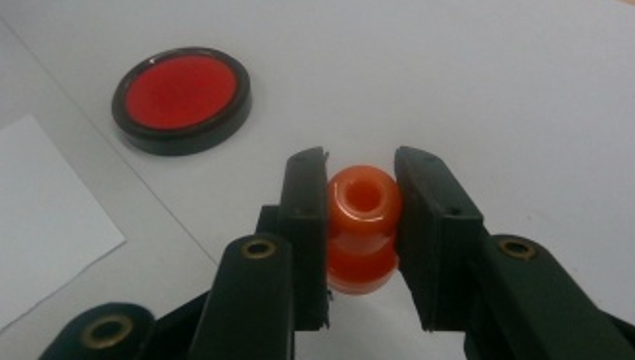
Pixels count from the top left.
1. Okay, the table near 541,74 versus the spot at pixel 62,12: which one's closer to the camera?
The table near 541,74
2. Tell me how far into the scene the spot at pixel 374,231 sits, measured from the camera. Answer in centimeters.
9.0 centimeters
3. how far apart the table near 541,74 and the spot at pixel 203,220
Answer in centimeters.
19.4 centimeters
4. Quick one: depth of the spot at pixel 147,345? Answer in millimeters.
57 millimeters
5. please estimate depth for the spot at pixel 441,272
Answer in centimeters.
7.5 centimeters
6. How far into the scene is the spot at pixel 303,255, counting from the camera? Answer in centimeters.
7.6 centimeters
